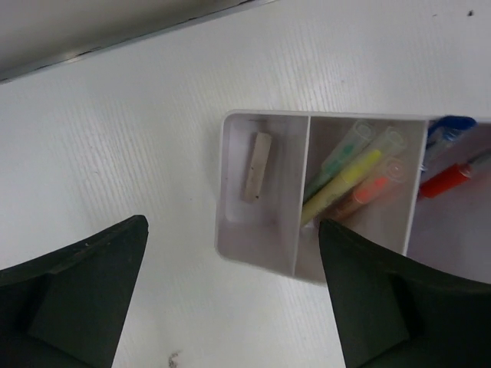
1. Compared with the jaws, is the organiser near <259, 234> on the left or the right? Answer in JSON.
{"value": "right"}
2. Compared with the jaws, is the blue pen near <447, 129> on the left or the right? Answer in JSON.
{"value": "right"}
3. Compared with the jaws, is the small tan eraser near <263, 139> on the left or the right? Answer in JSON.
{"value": "right"}
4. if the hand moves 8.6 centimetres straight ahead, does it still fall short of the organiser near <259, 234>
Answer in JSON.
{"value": false}
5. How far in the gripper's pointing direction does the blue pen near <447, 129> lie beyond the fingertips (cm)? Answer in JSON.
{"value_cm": 2.5}
